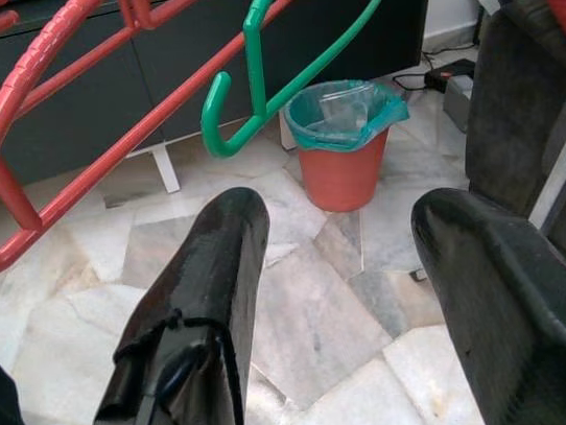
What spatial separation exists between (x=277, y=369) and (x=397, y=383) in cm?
22.4

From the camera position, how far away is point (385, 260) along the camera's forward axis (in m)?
0.986

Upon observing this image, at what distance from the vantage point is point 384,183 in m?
1.177

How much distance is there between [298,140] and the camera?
964mm

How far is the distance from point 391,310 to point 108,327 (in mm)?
613

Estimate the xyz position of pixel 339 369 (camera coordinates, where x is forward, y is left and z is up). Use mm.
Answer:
(809, -108, -297)

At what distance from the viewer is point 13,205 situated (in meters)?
0.126

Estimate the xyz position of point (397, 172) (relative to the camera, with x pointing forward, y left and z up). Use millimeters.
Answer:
(1205, -324, 113)

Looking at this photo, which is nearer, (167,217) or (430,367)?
(430,367)

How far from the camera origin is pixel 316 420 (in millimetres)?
746

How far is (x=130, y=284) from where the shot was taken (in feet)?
3.288

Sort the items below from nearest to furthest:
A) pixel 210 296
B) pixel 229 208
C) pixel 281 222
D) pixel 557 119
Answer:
pixel 210 296 → pixel 229 208 → pixel 557 119 → pixel 281 222

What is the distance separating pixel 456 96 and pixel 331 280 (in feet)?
2.433

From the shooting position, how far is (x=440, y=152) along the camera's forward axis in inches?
49.24

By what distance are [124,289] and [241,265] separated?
1010 millimetres

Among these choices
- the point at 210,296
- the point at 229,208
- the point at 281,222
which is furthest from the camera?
the point at 281,222

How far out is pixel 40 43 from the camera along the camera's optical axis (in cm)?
12.1

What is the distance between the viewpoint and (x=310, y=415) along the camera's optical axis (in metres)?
0.753

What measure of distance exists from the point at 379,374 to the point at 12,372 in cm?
74.5

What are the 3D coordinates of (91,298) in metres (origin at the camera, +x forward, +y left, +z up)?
(0.985, 0.452, -0.201)

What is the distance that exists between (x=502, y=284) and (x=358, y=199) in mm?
1032

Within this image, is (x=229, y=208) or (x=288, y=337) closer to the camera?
(x=229, y=208)

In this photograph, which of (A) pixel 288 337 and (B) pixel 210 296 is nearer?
(B) pixel 210 296
